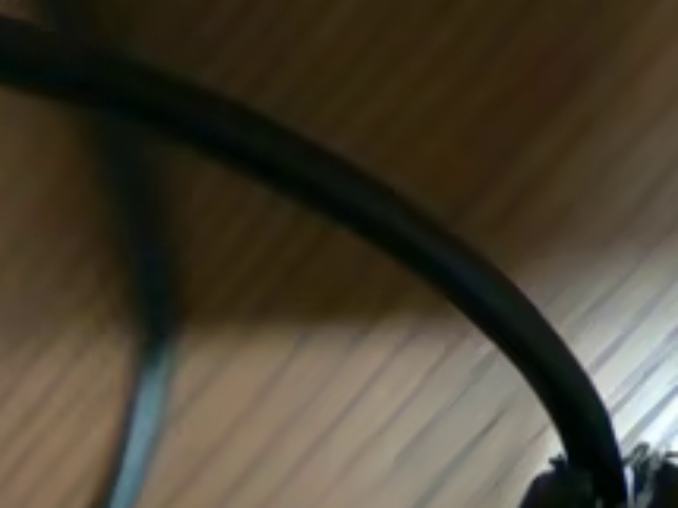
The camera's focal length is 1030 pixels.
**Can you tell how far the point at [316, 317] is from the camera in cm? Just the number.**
14.2

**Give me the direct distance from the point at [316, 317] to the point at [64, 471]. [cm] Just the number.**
4.1

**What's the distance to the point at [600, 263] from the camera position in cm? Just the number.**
13.2

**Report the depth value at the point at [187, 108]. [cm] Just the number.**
13.8

